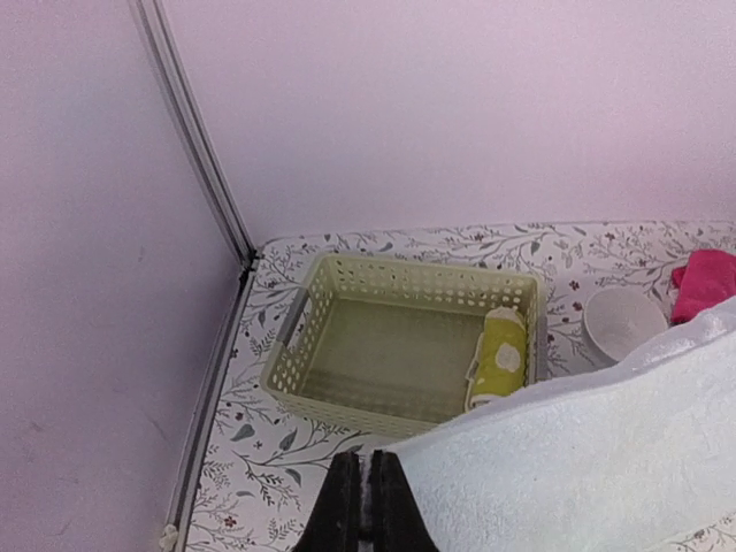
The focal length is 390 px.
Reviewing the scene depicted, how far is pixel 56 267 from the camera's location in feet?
0.966

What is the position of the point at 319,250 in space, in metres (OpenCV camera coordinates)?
(-0.075, -0.035, 0.651)

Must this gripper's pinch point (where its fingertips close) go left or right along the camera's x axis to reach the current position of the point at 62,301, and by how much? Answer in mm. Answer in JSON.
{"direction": "left", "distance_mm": 291}

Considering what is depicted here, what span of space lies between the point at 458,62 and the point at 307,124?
22.4cm

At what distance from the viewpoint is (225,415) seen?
1.513ft

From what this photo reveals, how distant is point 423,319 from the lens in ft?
1.710

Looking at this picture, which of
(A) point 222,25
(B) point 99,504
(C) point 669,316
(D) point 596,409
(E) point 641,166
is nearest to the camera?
(D) point 596,409

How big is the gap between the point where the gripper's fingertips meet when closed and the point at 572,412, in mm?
137

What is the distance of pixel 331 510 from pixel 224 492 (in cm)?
41.9

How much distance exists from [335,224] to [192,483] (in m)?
0.457

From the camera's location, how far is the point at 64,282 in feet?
0.999

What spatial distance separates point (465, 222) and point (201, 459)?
535 millimetres

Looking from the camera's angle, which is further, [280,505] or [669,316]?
[669,316]

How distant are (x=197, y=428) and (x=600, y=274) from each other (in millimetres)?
628

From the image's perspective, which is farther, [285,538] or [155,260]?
[155,260]

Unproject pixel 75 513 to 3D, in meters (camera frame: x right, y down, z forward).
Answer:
(-0.288, 0.242, 0.265)

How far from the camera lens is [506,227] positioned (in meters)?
0.626

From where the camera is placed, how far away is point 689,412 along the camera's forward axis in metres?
0.171

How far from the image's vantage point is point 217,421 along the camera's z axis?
1.501ft

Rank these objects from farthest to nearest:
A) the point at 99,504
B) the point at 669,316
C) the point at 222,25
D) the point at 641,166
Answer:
the point at 641,166 → the point at 669,316 → the point at 222,25 → the point at 99,504

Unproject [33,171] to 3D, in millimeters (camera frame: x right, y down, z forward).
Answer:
(-300, -90, 261)

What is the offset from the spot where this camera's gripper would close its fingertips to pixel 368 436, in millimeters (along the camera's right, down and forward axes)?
(5, 138, 330)

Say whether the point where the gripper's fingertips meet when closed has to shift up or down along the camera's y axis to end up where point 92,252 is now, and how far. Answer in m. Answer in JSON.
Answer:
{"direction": "up", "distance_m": 0.071}

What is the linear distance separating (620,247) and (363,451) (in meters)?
0.513

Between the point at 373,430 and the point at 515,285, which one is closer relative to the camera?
the point at 373,430

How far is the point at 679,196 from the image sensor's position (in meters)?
0.543

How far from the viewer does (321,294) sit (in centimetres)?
52.2
